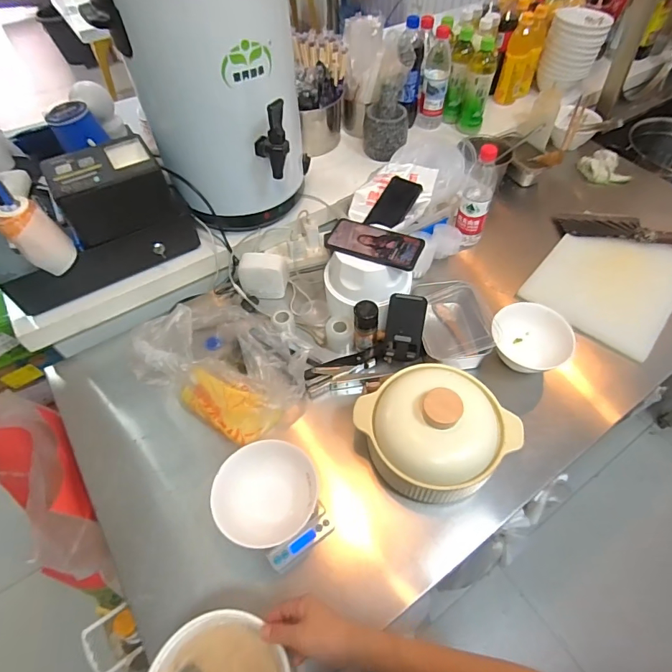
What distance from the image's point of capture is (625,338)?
80.7 centimetres

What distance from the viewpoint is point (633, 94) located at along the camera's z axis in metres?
1.33

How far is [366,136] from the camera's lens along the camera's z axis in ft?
3.42

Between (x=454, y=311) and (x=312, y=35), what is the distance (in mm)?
724

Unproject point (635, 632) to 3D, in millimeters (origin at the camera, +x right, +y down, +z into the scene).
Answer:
(959, 951, 1310)

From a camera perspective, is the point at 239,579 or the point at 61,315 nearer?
the point at 239,579

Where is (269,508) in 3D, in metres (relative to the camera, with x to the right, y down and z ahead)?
(-0.093, 0.245, 0.612)

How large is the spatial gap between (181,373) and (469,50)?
1004mm

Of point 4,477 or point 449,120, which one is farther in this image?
point 449,120

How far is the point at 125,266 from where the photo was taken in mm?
833

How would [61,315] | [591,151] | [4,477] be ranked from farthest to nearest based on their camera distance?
1. [591,151]
2. [4,477]
3. [61,315]

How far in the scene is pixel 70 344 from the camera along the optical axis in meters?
0.89

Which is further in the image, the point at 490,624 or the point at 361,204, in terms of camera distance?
the point at 490,624

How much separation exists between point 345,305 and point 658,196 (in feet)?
3.21

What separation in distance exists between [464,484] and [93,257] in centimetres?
73.4

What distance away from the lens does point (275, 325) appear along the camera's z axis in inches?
32.88

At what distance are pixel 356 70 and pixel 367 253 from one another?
0.59 metres

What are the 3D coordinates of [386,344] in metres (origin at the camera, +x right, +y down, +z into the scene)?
(0.098, 0.016, 0.810)

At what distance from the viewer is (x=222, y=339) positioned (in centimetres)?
80.5

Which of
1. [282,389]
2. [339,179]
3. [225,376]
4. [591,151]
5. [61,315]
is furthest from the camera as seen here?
[591,151]

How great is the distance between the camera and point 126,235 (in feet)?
2.63

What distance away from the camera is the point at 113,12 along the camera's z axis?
0.62m

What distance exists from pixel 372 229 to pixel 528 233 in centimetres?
61.2
